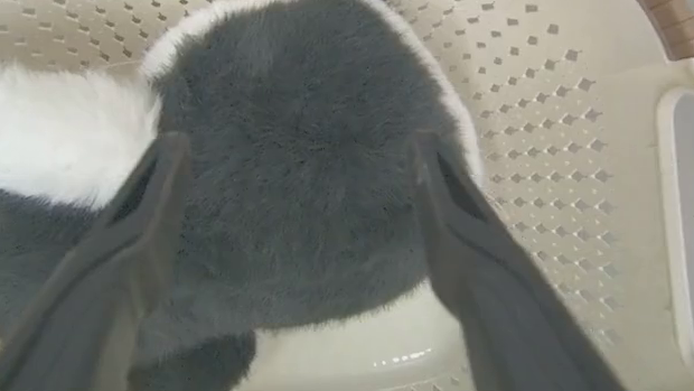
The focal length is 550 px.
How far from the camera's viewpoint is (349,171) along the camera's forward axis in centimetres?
20.7

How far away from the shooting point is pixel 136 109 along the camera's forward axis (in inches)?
7.69

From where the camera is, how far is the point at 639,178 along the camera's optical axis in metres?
0.225

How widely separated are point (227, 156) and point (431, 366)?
182mm

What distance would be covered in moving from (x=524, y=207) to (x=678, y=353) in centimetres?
10.3

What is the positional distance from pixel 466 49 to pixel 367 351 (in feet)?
0.566

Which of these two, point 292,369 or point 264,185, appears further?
point 292,369

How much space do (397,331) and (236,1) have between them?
19.9 cm

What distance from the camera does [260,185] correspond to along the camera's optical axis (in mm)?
205

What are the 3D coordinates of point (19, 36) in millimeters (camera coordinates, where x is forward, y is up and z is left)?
(213, 65, 137)

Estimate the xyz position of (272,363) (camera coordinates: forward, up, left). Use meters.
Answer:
(0.314, -0.091, 0.042)

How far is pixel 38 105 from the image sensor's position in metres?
0.183

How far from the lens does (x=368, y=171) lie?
207mm

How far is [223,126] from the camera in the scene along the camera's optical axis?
8.13 inches

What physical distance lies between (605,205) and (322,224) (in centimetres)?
12.5

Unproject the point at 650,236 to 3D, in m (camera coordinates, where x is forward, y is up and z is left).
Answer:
(0.222, -0.016, -0.117)

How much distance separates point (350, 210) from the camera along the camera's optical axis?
0.207 meters

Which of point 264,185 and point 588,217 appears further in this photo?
point 588,217

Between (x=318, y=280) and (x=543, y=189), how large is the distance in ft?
0.438

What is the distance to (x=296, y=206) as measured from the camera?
20.6cm

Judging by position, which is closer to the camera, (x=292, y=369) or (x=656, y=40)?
(x=656, y=40)
